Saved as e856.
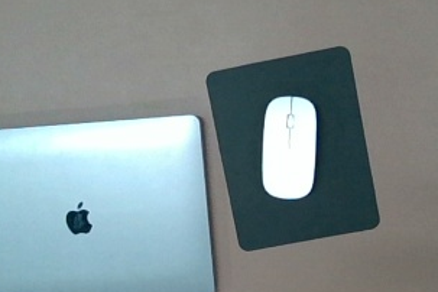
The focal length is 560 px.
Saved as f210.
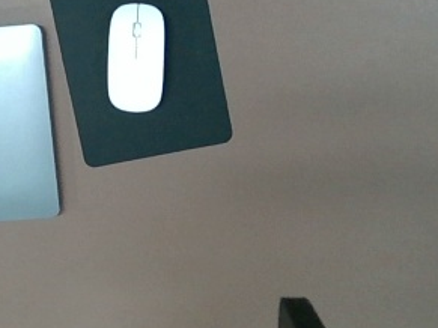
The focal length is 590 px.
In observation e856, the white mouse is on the right.
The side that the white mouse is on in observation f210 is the left.
